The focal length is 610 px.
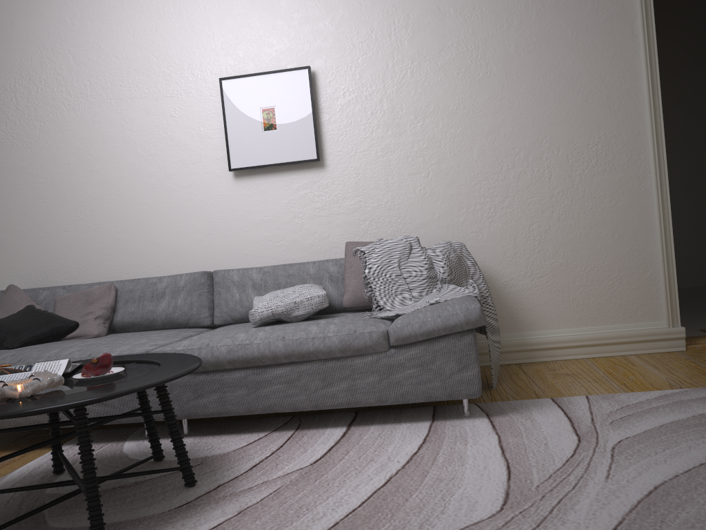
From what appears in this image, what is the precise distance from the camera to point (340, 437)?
8.39 ft

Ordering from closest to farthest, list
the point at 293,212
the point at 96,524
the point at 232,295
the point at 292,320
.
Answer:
1. the point at 96,524
2. the point at 292,320
3. the point at 232,295
4. the point at 293,212

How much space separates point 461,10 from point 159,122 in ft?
6.57

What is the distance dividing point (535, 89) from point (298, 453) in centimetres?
249

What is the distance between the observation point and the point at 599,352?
3.62m

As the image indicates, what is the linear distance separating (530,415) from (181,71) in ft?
9.64

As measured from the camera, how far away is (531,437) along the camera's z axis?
231cm

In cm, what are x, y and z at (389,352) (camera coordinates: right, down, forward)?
(5, 37, 262)

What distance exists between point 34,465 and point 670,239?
3.46 metres

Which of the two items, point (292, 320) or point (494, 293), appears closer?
point (292, 320)

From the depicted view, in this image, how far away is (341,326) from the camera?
2736mm

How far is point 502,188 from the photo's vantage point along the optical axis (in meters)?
3.67

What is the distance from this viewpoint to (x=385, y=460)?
2225 mm

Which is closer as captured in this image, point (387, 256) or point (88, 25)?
point (387, 256)

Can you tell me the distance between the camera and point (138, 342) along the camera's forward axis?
2.98 metres

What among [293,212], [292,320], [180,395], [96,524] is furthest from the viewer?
[293,212]

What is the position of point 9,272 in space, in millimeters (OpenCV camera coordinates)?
(-2448, 44, 4061)

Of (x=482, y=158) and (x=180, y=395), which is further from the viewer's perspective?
(x=482, y=158)

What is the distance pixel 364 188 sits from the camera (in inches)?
148

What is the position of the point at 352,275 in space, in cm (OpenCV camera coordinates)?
(-13, 5, 329)

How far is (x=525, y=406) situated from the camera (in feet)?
8.95

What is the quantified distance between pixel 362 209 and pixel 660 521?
2549mm

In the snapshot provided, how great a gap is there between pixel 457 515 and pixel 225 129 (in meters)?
2.82
